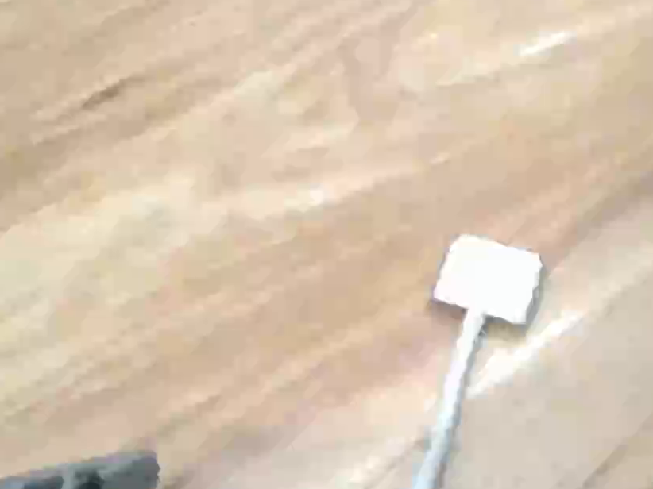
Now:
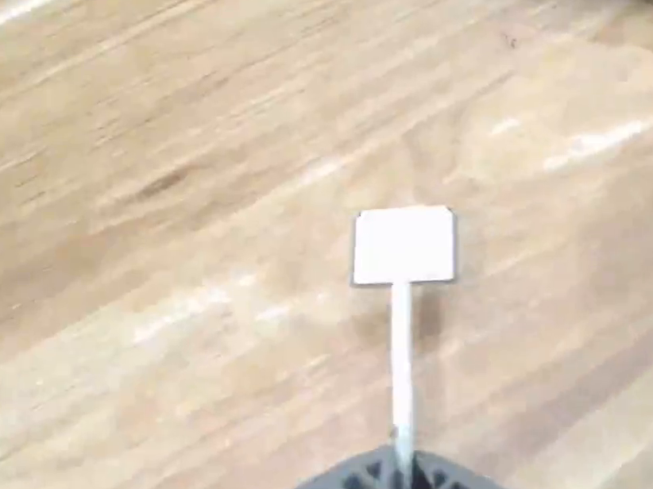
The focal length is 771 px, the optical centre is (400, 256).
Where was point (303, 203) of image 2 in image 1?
[238, 111]
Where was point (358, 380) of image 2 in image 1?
[286, 270]
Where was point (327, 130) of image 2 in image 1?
[263, 44]
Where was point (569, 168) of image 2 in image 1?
[499, 74]
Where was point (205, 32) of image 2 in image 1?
out of view
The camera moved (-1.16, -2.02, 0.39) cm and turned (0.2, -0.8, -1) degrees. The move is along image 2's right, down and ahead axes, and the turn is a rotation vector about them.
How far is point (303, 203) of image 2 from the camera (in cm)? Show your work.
In image 1: (238, 111)
Lens distortion: small
Without the rotation = (238, 111) rotated by (-0.2, 0.8, 1) degrees = (252, 111)
Parallax in y = 111 - 203 = -92 px
Pixels from centre = 111 - 256 = -145 px
Depth = (focal length * move down - pixels from centre * move ahead) / parallax = (771 * (-2.02) - (-145) * 0.39) / (-92) = (-1557.42 - (-56.55)) / (-92) = -1500.87 / (-92) = 16.3 cm
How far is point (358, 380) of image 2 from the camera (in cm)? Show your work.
In image 1: (286, 270)
Lens distortion: small
Without the rotation = (286, 270) rotated by (-0.2, 0.8, 1) degrees = (297, 271)
Parallax in y = 271 - 380 = -109 px
Pixels from centre = 271 - 256 = 15 px
Depth = (focal length * move down - pixels from centre * move ahead) / parallax = (771 * (-2.02) - 15 * 0.39) / (-109) = (-1557.42 - 5.85) / (-109) = -1563.27 / (-109) = 14.3 cm
